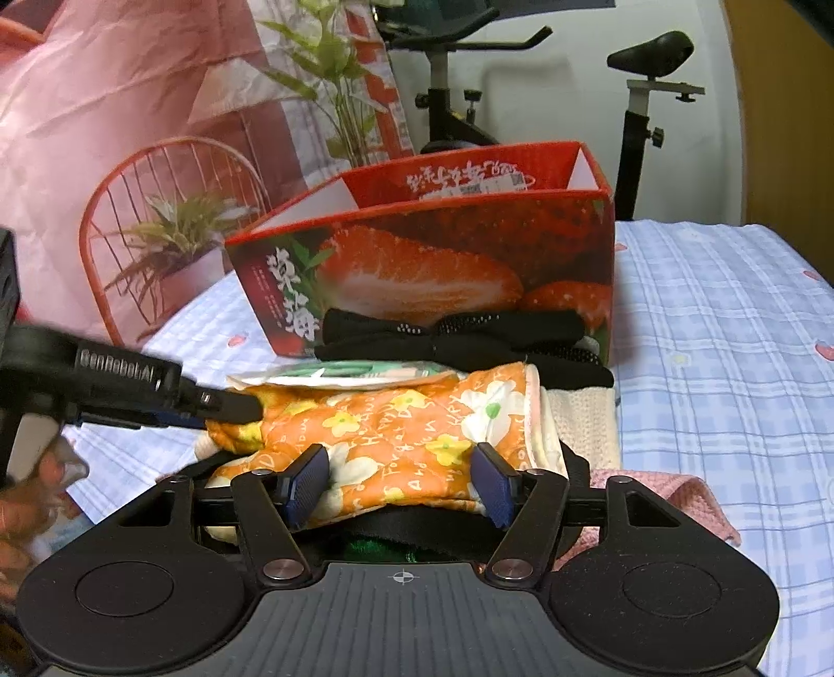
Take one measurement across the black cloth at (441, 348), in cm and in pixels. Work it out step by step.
Real span: about 18.7 cm
Edges: (315, 348), (587, 350)
Apparent span = sqrt((587 - 315)^2 + (350 - 348)^2) = 272 px
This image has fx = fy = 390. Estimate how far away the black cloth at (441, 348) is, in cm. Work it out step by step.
Depth = focal length * real span / apparent span = 390 * 18.7 / 272 = 26.8 cm
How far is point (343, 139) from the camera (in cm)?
84.2
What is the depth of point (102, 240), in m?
0.510
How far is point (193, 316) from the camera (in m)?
0.551
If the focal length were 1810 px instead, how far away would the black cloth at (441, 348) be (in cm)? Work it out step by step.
Depth = focal length * real span / apparent span = 1810 * 18.7 / 272 = 124.4 cm
